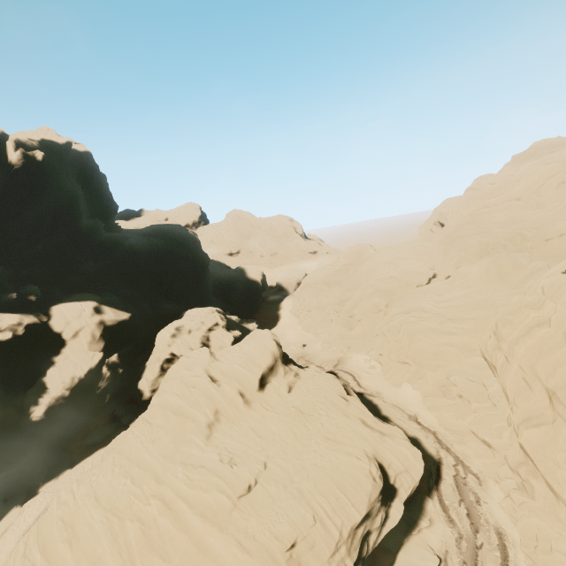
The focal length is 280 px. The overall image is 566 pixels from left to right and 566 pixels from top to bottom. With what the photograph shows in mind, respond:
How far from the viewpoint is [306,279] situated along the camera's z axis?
61875mm

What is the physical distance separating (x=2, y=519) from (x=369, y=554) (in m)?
37.2

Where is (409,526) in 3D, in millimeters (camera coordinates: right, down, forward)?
(9512, 18389, 21359)

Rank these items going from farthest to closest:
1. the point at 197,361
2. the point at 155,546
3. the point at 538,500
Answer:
the point at 197,361, the point at 155,546, the point at 538,500

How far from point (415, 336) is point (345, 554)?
77.3ft

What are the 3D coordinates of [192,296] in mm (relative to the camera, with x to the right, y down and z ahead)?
(-19269, 2914, 60156)

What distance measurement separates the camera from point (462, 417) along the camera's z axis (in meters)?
28.4

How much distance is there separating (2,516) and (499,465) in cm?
4833

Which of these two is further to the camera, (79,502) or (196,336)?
(196,336)

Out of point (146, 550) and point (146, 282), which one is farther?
point (146, 282)

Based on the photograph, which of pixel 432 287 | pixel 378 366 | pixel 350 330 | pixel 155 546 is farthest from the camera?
pixel 350 330

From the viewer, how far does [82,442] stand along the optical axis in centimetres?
3791

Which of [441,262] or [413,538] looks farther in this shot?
[441,262]

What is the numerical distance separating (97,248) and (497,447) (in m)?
63.9

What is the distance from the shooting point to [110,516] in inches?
757

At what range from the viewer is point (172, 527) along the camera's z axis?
1752 cm

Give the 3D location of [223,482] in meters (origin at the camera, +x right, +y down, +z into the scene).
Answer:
(-3.80, 12.71, 18.03)

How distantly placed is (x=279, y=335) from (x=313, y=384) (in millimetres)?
33076

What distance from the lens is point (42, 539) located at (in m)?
21.7

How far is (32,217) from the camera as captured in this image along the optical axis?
41.8 meters

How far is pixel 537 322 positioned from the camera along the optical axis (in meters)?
14.2

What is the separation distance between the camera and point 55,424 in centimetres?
3491

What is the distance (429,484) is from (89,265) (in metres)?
56.2
